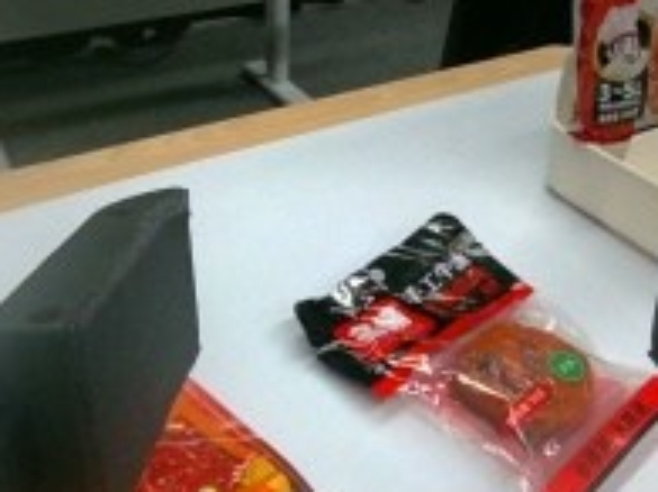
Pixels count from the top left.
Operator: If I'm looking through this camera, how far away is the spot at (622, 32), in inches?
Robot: 15.5 in
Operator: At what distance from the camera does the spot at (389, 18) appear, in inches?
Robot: 102.4 in
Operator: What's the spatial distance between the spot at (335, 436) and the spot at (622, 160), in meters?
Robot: 0.252 m
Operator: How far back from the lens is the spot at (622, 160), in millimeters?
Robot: 433 mm
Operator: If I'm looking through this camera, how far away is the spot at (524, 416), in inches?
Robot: 11.7 in
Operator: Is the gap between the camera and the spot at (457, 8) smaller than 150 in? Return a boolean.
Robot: true
